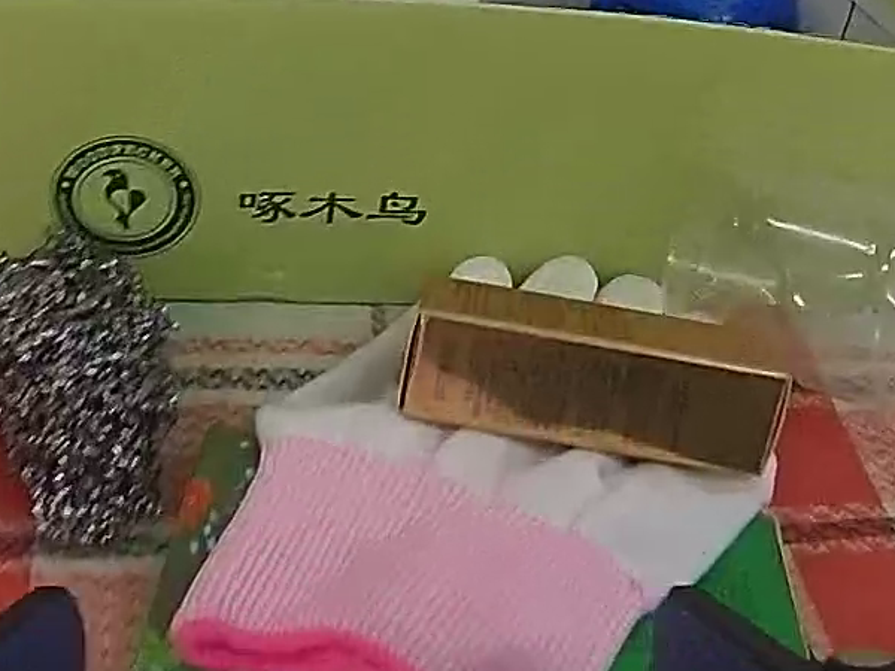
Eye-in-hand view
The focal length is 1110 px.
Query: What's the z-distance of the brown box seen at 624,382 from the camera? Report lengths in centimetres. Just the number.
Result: 22.7
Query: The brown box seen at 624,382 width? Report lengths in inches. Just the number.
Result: 1.2
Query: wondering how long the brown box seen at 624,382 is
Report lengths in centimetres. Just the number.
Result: 8.2
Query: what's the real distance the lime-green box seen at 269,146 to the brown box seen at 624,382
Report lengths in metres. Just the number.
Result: 0.098
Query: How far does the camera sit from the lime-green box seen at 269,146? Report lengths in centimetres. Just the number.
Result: 25.7
